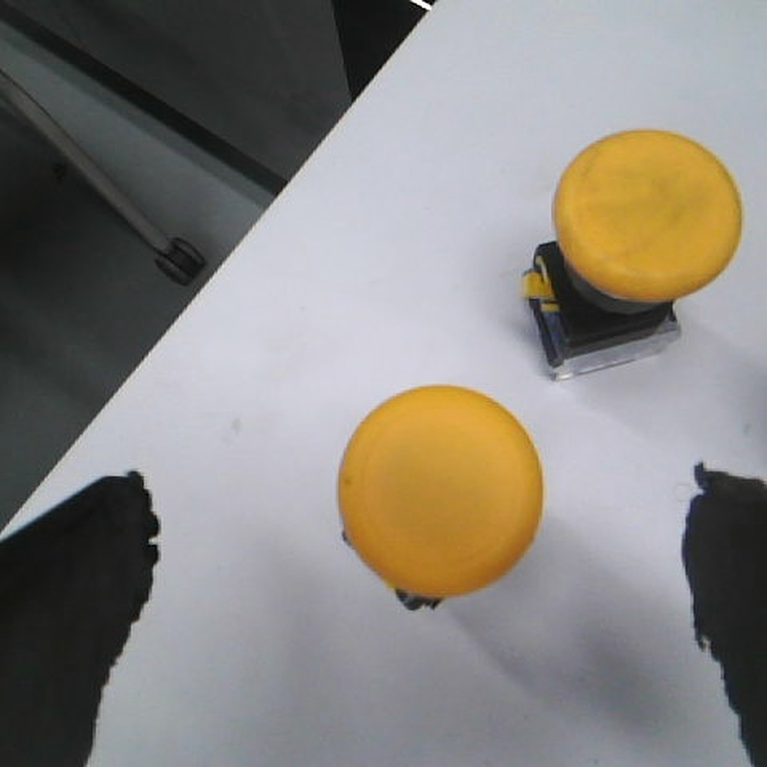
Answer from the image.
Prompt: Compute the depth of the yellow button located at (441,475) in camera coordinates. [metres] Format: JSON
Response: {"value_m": 0.143}

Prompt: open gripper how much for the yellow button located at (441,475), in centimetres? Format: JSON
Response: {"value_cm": 3.7}

